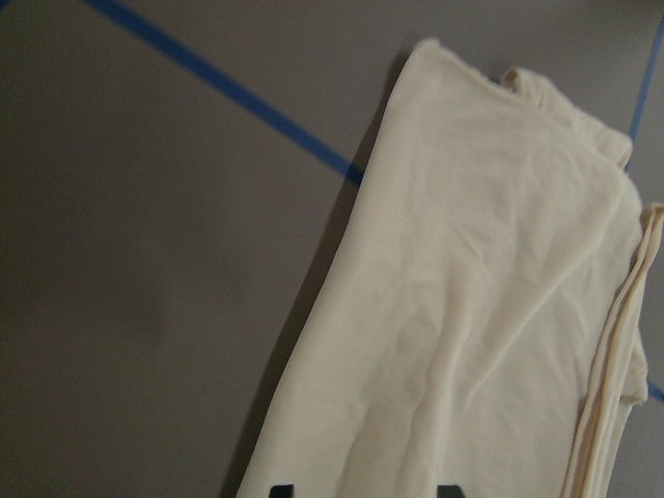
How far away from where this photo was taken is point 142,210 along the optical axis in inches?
8.17

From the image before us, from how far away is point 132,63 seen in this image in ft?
0.694

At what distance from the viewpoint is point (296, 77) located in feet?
0.802

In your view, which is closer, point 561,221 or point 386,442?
point 386,442

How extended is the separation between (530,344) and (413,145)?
0.495 ft

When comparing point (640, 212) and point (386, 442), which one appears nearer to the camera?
point (386, 442)

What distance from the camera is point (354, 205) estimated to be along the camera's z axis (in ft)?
0.845

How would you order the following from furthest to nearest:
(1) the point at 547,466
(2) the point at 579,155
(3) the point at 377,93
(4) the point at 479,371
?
(2) the point at 579,155 > (1) the point at 547,466 > (4) the point at 479,371 > (3) the point at 377,93

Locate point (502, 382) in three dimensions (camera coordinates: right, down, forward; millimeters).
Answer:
(106, 81, 300)

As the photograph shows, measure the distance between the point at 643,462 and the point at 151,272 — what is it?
36.4 cm

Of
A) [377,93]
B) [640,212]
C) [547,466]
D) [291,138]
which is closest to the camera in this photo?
[291,138]

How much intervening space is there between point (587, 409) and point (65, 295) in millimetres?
325

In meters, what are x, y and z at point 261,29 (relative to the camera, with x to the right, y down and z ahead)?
(-0.035, -0.109, 0.237)

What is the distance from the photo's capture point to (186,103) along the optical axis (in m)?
0.220

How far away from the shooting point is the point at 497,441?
296 mm

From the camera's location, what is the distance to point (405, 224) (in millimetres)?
271

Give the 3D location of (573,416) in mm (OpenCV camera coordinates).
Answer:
(163, 111, 325)

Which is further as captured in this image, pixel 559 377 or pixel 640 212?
pixel 640 212

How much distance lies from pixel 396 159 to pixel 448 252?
0.063m

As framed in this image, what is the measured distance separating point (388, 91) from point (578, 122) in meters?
0.160

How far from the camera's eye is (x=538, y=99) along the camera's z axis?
1.055 ft

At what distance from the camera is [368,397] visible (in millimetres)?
256

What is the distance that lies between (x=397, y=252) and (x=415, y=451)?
4.24 inches
